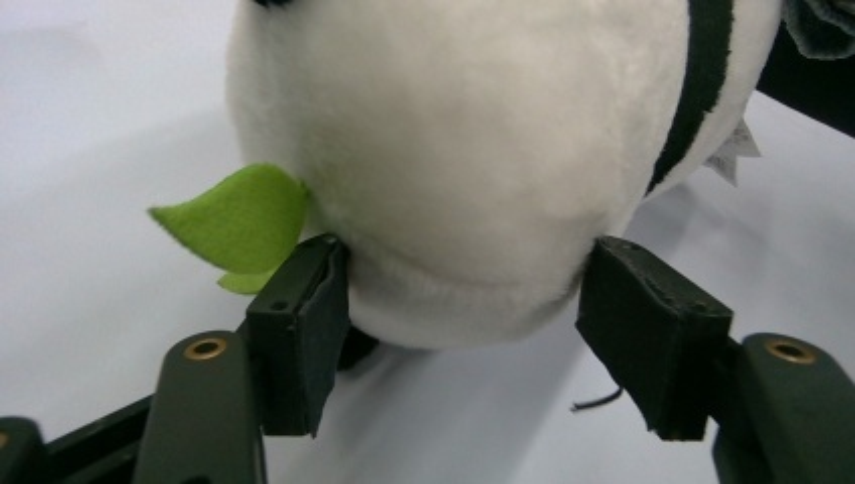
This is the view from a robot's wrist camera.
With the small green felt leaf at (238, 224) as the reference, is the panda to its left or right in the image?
Right.
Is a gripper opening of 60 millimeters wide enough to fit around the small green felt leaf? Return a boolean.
True
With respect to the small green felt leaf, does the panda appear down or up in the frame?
Up.
